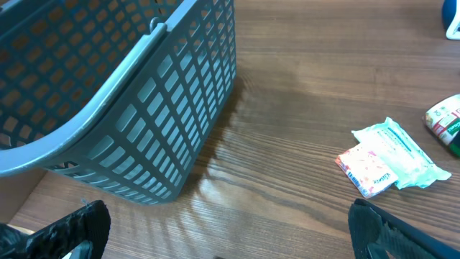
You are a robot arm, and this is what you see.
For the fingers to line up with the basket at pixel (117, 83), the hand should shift 8.7 cm left.
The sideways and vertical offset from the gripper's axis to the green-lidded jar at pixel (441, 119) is 32.7 cm right and 7.1 cm down.
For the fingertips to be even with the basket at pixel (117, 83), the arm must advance 10.5 cm.
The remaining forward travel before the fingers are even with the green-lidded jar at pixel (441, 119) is 25.9 cm.
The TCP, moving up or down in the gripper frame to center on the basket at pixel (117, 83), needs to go 2.6 cm up.
